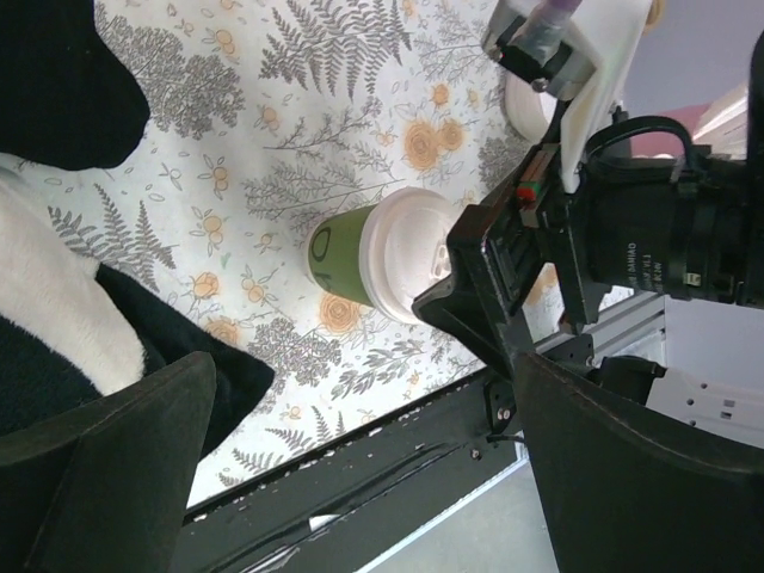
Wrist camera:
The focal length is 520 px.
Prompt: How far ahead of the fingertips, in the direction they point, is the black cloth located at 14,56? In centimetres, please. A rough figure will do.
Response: 15

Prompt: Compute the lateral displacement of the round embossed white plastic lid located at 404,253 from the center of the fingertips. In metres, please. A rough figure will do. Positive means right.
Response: 0.02

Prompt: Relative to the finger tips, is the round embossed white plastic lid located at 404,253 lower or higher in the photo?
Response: Higher.

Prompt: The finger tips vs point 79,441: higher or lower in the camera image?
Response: Higher.

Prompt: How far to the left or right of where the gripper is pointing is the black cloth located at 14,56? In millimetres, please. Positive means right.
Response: -162

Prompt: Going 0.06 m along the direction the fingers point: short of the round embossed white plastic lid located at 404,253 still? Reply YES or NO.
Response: YES.

